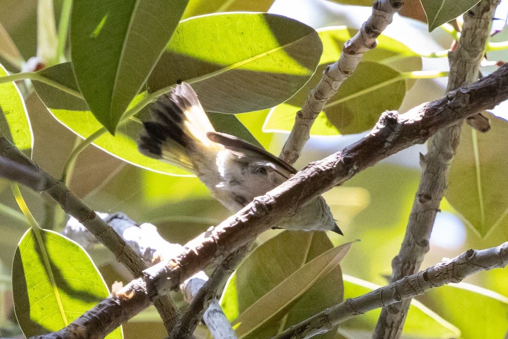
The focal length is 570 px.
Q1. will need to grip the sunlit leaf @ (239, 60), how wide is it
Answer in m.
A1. 0.051 m

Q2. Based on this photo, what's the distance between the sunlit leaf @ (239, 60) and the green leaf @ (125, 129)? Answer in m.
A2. 0.081 m

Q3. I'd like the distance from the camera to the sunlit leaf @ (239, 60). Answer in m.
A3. 0.300 m

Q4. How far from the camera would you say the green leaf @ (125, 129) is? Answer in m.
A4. 0.329 m

